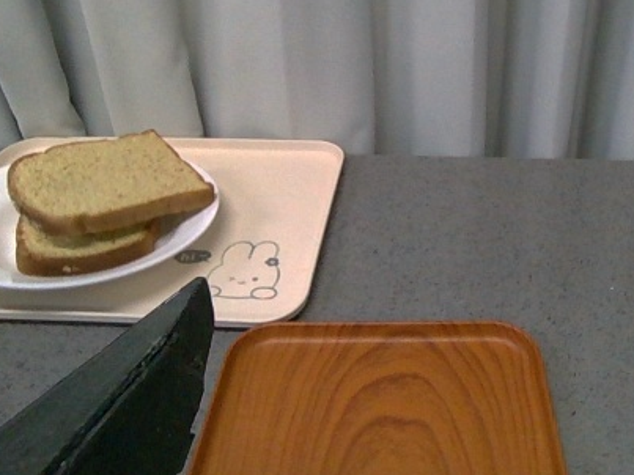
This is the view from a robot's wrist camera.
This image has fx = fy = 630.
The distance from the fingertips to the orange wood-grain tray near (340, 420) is 0.34 m.
